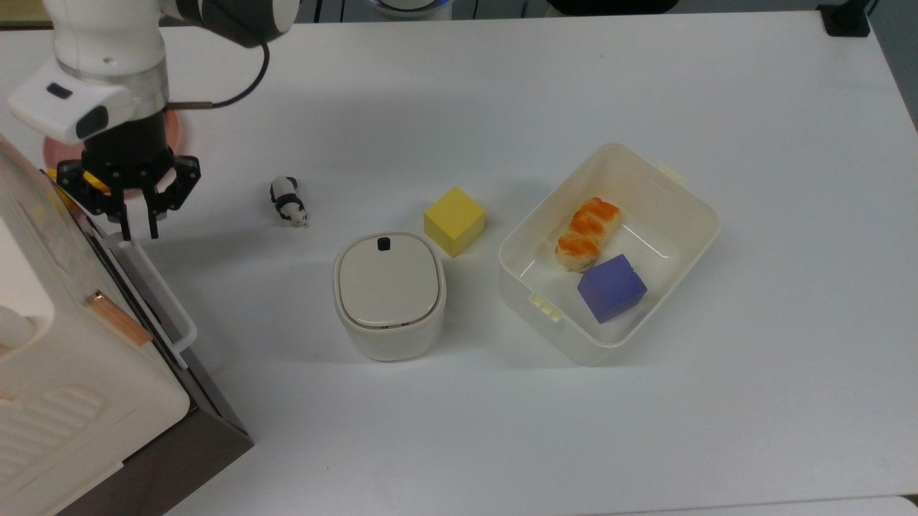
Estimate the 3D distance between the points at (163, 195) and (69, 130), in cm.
18.1
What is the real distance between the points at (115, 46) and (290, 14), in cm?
14.8
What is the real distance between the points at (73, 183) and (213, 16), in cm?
22.7
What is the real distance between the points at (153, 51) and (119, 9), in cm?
5.4
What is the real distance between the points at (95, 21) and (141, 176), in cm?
18.3
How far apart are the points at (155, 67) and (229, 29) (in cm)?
7.1
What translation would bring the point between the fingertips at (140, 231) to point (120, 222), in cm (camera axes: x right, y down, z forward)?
-0.6, -0.9, -3.2
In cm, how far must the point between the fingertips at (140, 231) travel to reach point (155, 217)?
3.8
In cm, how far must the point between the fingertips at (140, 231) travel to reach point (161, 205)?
5.7
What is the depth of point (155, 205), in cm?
68.5
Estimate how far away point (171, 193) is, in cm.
69.8
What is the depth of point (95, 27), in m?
0.499
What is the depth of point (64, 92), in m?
0.528
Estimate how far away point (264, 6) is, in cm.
55.3
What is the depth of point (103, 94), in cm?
53.2
